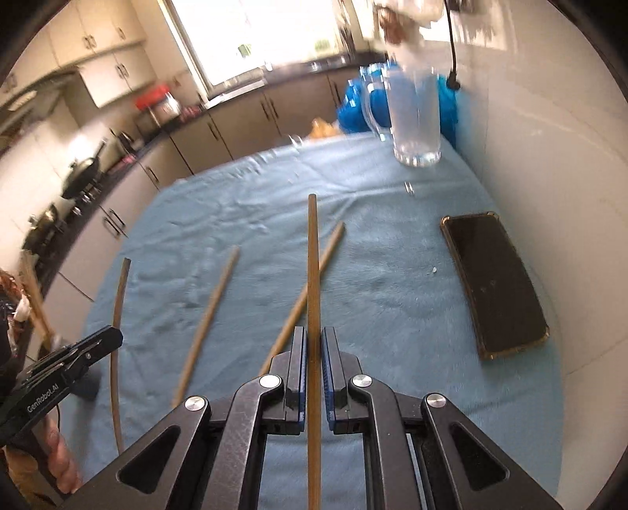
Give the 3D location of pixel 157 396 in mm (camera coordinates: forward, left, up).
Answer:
(206, 172, -142)

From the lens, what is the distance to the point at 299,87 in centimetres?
103.8

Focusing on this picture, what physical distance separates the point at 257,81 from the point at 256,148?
1.936 feet

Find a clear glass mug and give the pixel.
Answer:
(414, 118)

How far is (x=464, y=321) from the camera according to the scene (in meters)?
0.178

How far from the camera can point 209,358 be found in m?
0.222

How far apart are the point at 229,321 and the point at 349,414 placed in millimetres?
203

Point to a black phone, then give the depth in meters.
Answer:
[495,283], 0.178 meters

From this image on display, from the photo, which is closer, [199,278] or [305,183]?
[199,278]

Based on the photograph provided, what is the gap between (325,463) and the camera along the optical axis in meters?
0.141

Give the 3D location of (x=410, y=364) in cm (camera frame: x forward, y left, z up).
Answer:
(17.3, -8.3, -7.6)

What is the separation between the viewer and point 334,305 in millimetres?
226

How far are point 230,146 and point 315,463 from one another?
1632mm

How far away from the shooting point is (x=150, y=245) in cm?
39.5

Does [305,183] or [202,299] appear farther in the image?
[305,183]

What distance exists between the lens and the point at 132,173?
3.260ft

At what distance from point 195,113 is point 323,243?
1.546m

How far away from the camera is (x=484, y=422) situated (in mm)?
121

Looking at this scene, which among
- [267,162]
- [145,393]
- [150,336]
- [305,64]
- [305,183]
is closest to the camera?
[145,393]
